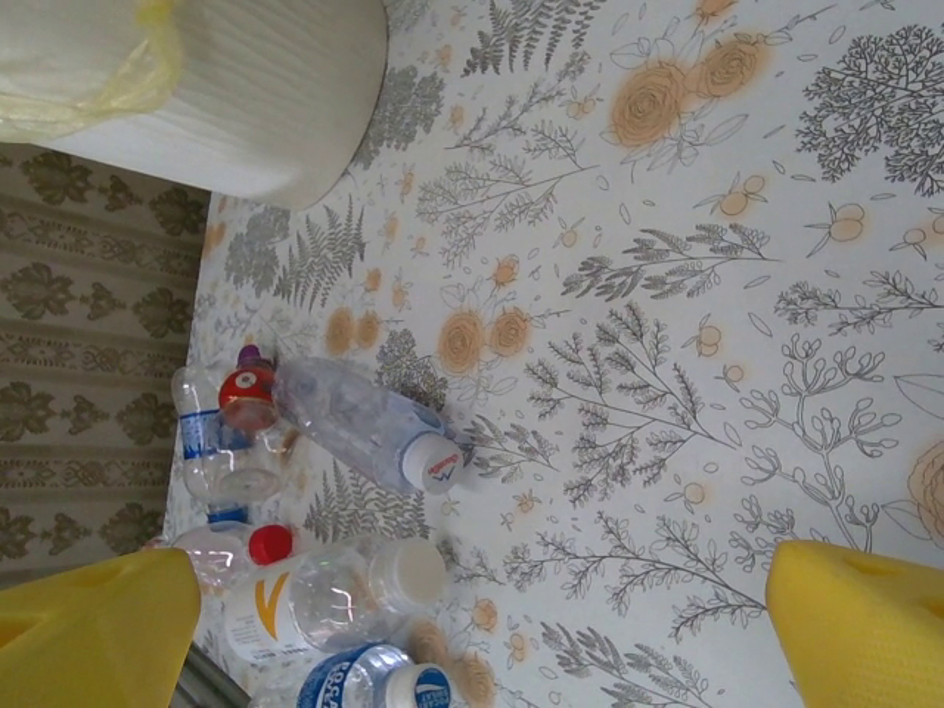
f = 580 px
Does the white cap at <431, 463> span more than 1.9 centimetres in width? Reply YES or NO.
YES
Which way, left or right, should the red-cap bottle at <270, 542> be dragged across the image to reach the white cap at <431, 463>?
right
So to get the red-cap bottle at <270, 542> to the white cap at <431, 463>, are we moving it closer to the camera or farther from the camera?
closer
